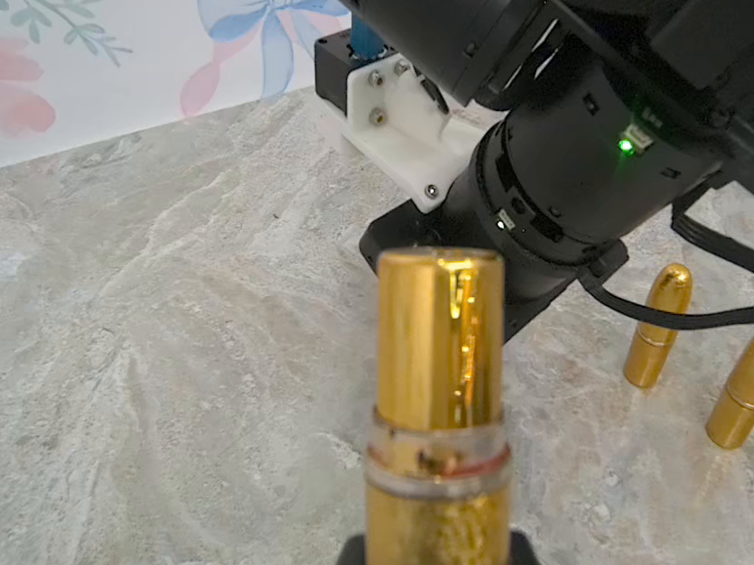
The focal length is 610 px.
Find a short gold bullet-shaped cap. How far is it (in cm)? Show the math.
Pixel: (441, 287)
Endpoints: (379, 339), (502, 340)
Size in the image = √((502 − 379)² + (340 − 339)²) = 123 px
Actual size ≈ 1.5 cm
Distance = focal length × actual size / size in the image = 610 × 1.5 / 123 = 7.4 cm
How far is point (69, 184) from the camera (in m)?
0.431
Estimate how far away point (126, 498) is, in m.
0.268
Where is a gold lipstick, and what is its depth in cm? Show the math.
Pixel: (441, 449)
Endpoints: (367, 496), (508, 496)
Size in the image = 508 − 367 = 141 px
Actual size ≈ 1.7 cm
Distance = focal length × actual size / size in the image = 610 × 1.7 / 141 = 7.4 cm
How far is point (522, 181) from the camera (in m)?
0.197
